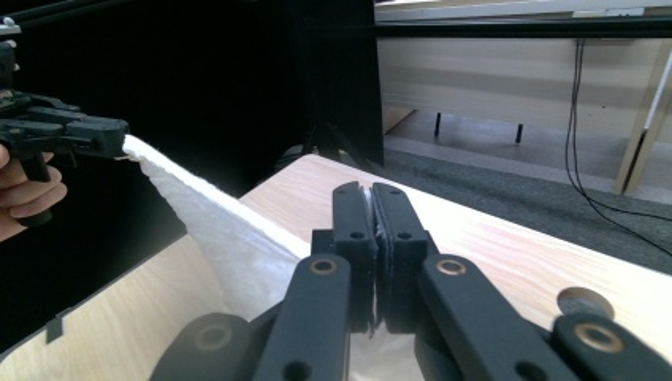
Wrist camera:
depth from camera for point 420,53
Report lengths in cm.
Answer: Close to 157.4 cm.
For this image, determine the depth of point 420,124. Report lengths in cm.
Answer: Roughly 210.7 cm.
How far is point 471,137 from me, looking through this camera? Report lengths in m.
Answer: 1.863 m or so.
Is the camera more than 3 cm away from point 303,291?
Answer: yes
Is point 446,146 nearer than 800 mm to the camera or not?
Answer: no
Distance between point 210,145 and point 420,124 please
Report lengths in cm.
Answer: Looks like 133.2 cm.
